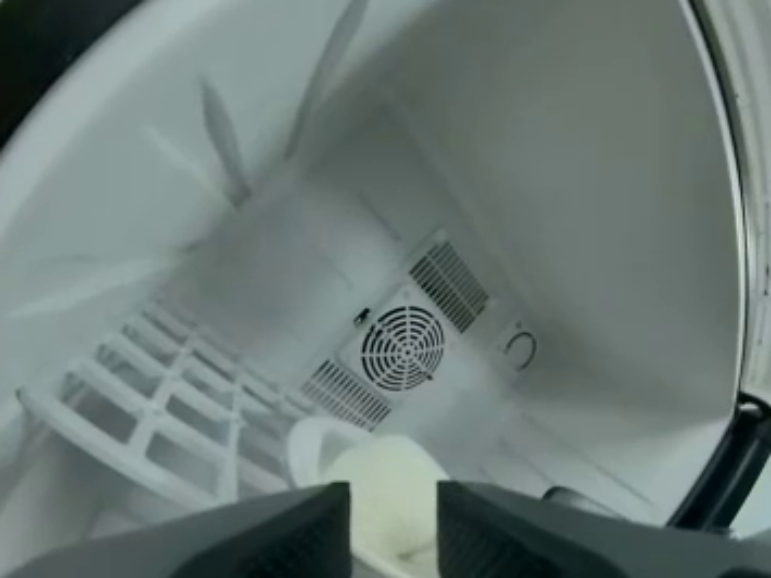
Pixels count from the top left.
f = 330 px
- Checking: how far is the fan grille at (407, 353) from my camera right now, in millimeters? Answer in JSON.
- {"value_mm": 289}
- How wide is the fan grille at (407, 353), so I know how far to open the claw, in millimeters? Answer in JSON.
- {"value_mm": 81}
